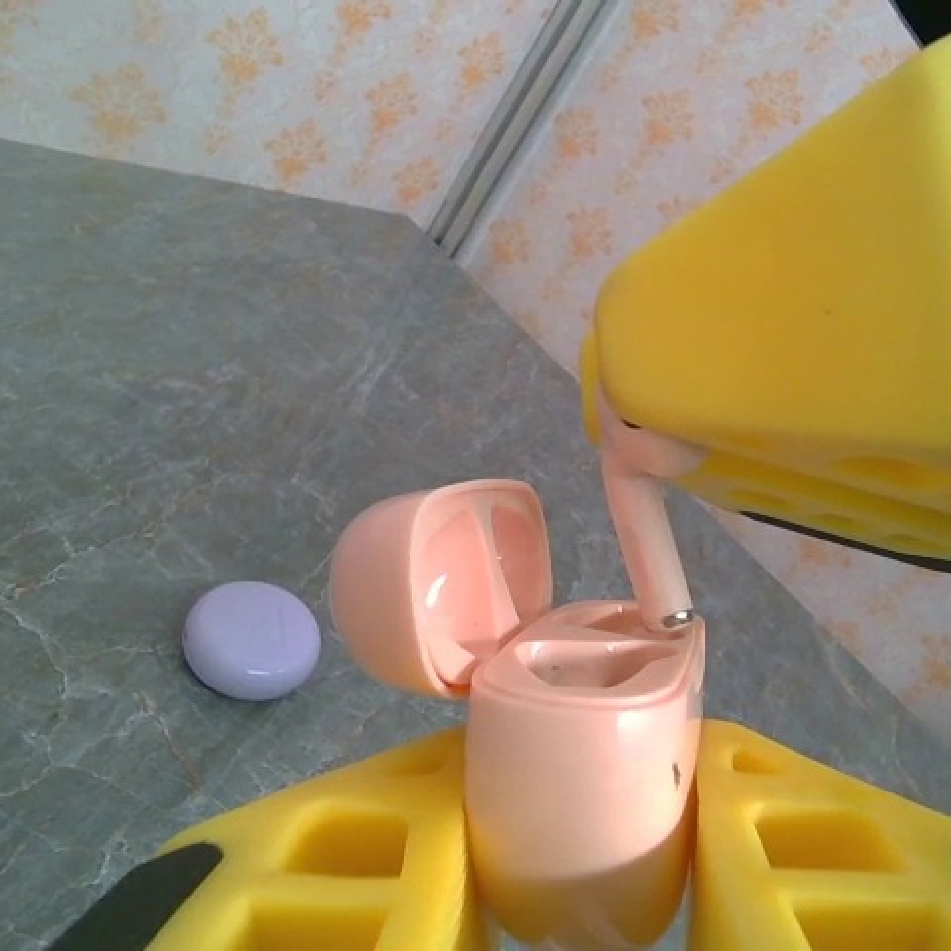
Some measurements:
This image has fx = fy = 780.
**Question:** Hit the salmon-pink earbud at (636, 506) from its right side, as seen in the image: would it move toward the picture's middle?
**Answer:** yes

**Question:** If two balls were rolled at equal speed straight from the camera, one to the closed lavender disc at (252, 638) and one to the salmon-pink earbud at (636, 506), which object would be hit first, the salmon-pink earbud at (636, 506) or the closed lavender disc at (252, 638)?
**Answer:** the salmon-pink earbud

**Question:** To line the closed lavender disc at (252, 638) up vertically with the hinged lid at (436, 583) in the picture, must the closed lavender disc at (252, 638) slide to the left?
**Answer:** no

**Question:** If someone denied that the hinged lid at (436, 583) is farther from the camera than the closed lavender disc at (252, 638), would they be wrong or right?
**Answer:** right

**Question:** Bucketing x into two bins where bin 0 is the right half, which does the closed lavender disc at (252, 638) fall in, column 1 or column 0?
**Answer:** column 1

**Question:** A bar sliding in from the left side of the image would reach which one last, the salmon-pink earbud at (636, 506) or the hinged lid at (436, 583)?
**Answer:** the salmon-pink earbud

